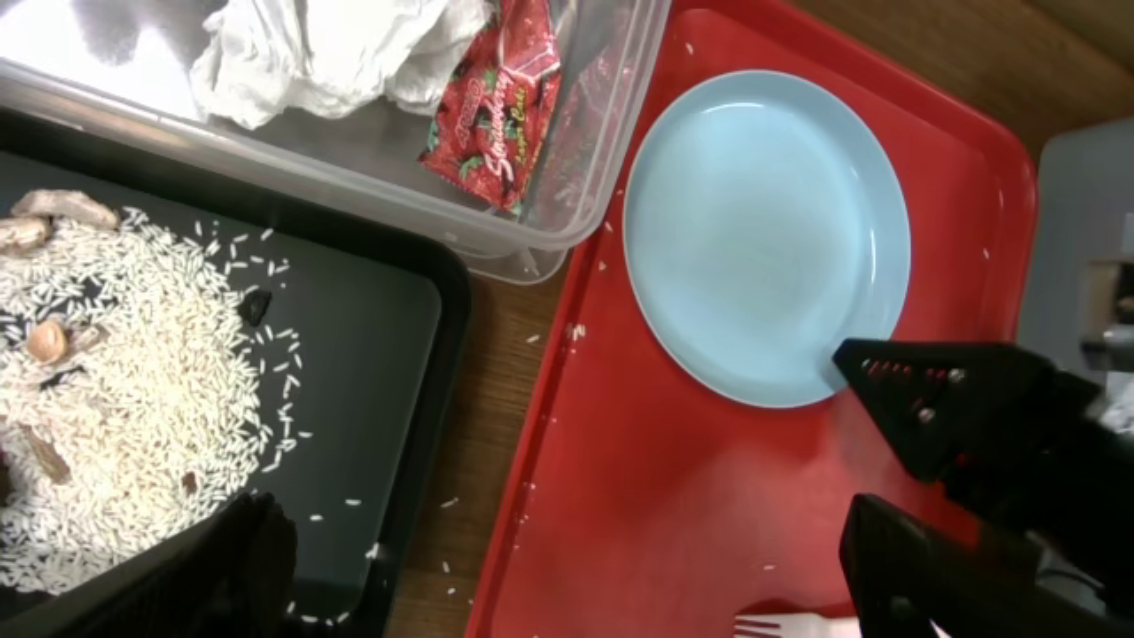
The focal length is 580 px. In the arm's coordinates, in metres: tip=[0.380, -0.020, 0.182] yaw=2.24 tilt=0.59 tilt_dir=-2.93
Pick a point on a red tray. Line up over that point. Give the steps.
Red tray: at (679, 493)
Where the gripper would land: (452, 415)
Gap right in the picture ≈ 0.121 m
Gap up in the picture ≈ -0.044 m
Picture right, in the arm's axes = (cos(yaw), sin(yaw)) = (cos(2.24), sin(2.24)) = (-0.620, 0.784)
Picture up, in the arm's axes = (-sin(yaw), cos(yaw)) = (-0.784, -0.620)
Move = gap right × picture right + gap up × picture up = 0.121 × (-0.620, 0.784) + (-0.044) × (-0.784, -0.620) = (-0.041, 0.122) m
Target = tip + move = (0.380, -0.020) + (-0.041, 0.122) = (0.339, 0.102) m
Length of the move = √((-0.041)² + 0.122²) = 0.129 m
Lined up before the move (within 0.02 m)? 0.129 ≥ 0.02, so no
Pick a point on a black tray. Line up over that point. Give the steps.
Black tray: at (376, 298)
Where the gripper would land: (452, 415)
Gap right in the picture ≈ -0.037 m
Gap up in the picture ≈ 0.055 m
Picture right, in the arm's axes = (cos(yaw), sin(yaw)) = (cos(2.24), sin(2.24)) = (-0.620, 0.784)
Picture up, in the arm's axes = (-sin(yaw), cos(yaw)) = (-0.784, -0.620)
Move = gap right × picture right + gap up × picture up = -0.037 × (-0.620, 0.784) + 0.055 × (-0.784, -0.620) = (-0.020, -0.063) m
Target = tip + move = (0.380, -0.020) + (-0.020, -0.063) = (0.360, -0.083) m
Length of the move = √((-0.020)² + (-0.063)²) = 0.066 m
Lined up before the move (within 0.02 m)? 0.066 ≥ 0.02, so no
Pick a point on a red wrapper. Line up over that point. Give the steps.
Red wrapper: at (498, 100)
Where the gripper would land: (452, 415)
Gap right in the picture ≈ 0.015 m
Gap up in the picture ≈ 0.150 m
Picture right, in the arm's axes = (cos(yaw), sin(yaw)) = (cos(2.24), sin(2.24)) = (-0.620, 0.784)
Picture up, in the arm's axes = (-sin(yaw), cos(yaw)) = (-0.784, -0.620)
Move = gap right × picture right + gap up × picture up = 0.015 × (-0.620, 0.784) + 0.150 × (-0.784, -0.620) = (-0.127, -0.081) m
Target = tip + move = (0.380, -0.020) + (-0.127, -0.081) = (0.253, -0.101) m
Length of the move = √((-0.127)² + (-0.081)²) = 0.151 m
Lined up before the move (within 0.02 m)? 0.151 ≥ 0.02, so no
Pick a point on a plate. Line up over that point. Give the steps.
Plate: at (766, 238)
Where the gripper would land: (452, 415)
Gap right in the picture ≈ 0.174 m
Gap up in the picture ≈ 0.099 m
Picture right, in the arm's axes = (cos(yaw), sin(yaw)) = (cos(2.24), sin(2.24)) = (-0.620, 0.784)
Picture up, in the arm's axes = (-sin(yaw), cos(yaw)) = (-0.784, -0.620)
Move = gap right × picture right + gap up × picture up = 0.174 × (-0.620, 0.784) + 0.099 × (-0.784, -0.620) = (-0.185, 0.075) m
Target = tip + move = (0.380, -0.020) + (-0.185, 0.075) = (0.195, 0.055) m
Length of the move = √((-0.185)² + 0.075²) = 0.200 m
Lined up before the move (within 0.02 m)? 0.200 ≥ 0.02, so no
